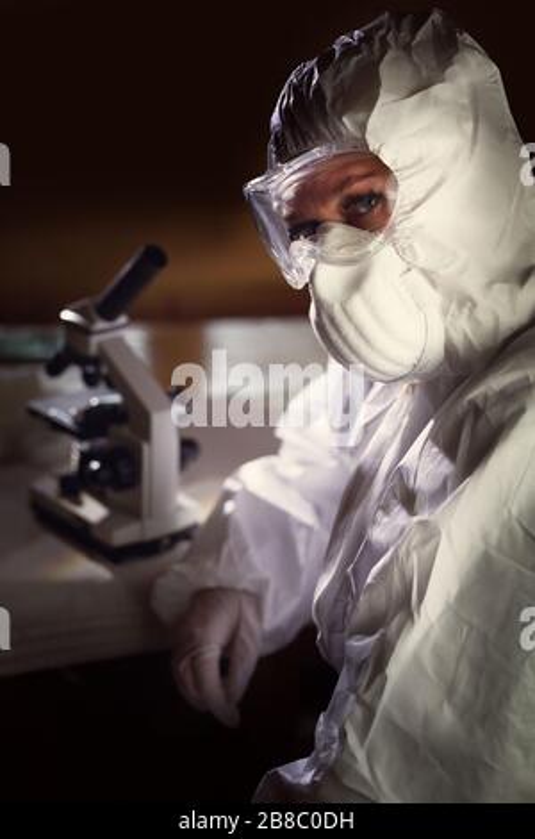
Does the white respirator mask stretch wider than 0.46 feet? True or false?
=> false
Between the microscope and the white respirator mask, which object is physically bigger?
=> the microscope
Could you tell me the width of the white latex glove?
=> approximately 0.3 feet
